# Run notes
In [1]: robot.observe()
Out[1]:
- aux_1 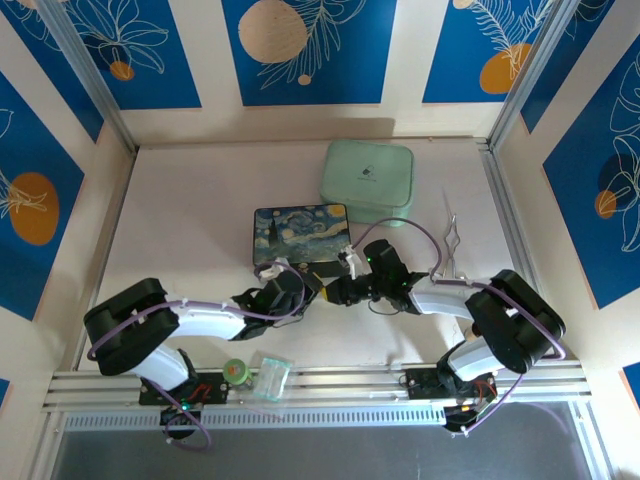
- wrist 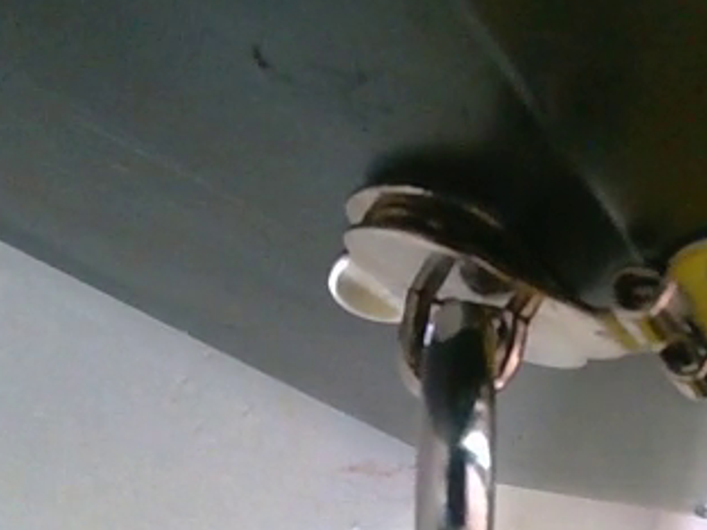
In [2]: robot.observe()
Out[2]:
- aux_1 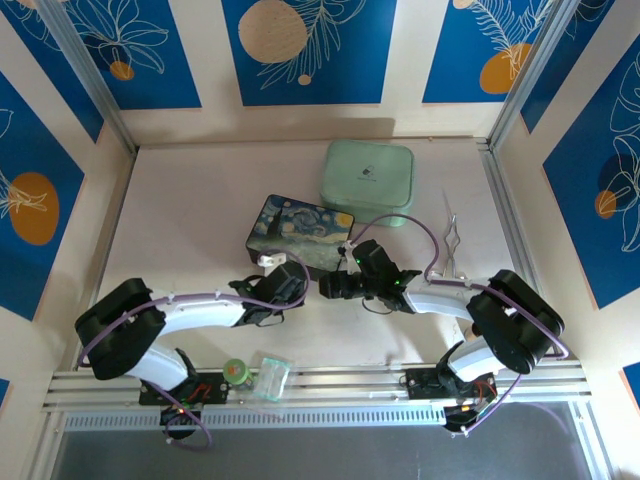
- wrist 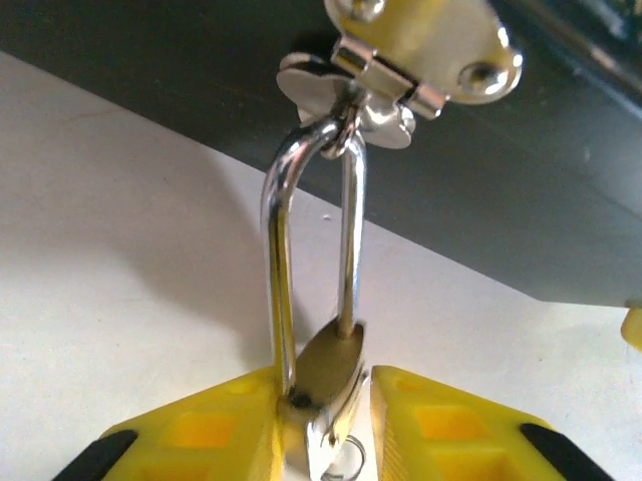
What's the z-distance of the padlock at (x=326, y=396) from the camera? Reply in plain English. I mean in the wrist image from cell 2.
The padlock at (x=326, y=396) appears at a camera distance of 8.1 centimetres.
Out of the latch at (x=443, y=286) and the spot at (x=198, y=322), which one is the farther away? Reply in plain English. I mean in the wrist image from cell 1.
Of the latch at (x=443, y=286) and the spot at (x=198, y=322), the camera is farther from the spot at (x=198, y=322).
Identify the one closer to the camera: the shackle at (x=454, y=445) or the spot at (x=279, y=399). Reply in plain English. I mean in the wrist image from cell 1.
Weighing the shackle at (x=454, y=445) against the spot at (x=279, y=399) for camera distance, the nearer is the shackle at (x=454, y=445).
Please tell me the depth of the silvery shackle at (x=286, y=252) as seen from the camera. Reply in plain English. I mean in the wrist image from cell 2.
The distance from the camera to the silvery shackle at (x=286, y=252) is 6.4 centimetres.
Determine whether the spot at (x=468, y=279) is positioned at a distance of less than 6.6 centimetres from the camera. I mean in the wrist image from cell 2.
No
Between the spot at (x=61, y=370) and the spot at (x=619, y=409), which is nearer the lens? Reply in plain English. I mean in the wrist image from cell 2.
Between the spot at (x=61, y=370) and the spot at (x=619, y=409), the nearer to the camera turns out to be the spot at (x=61, y=370).
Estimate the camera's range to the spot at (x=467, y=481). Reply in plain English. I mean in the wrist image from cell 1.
The distance between the lens and the spot at (x=467, y=481) is 6.2 centimetres.
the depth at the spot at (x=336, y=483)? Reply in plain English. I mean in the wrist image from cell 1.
The distance between the lens and the spot at (x=336, y=483) is 16.0 centimetres.
